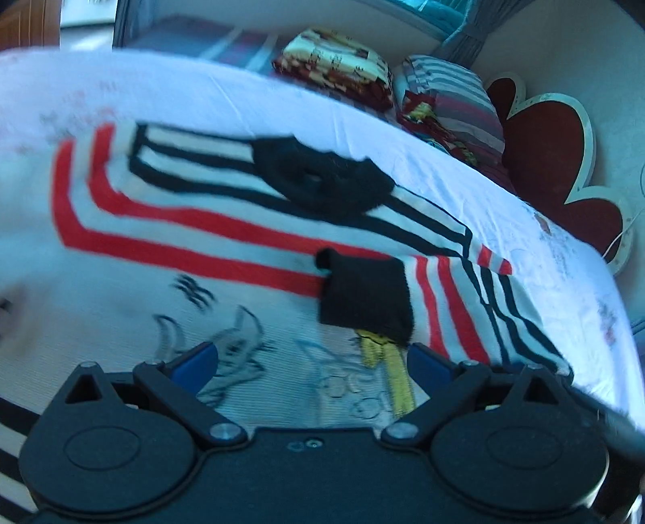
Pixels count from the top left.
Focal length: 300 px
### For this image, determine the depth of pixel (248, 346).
The z-distance from the camera to pixel (248, 346) is 17.9 cm.

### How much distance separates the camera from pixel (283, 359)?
In this image, the depth of pixel (283, 359) is roughly 18.3 cm.

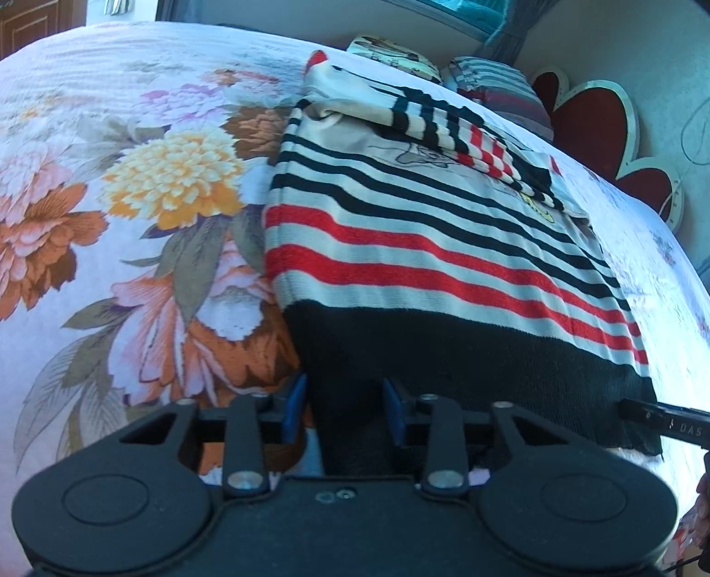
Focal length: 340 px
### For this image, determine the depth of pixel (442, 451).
The z-distance from the camera to pixel (442, 451) is 7.1 cm.

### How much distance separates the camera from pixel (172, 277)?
In this image, the depth of pixel (172, 277) is roughly 16.5 cm.

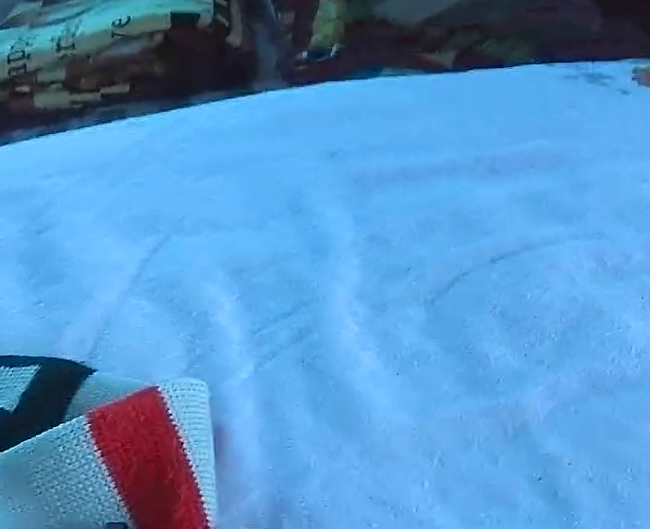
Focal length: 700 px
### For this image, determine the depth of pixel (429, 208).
The z-distance from the camera to pixel (429, 208) is 27.0 cm.

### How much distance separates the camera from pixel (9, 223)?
In this image, the depth of pixel (9, 223) is roughly 28.5 cm.

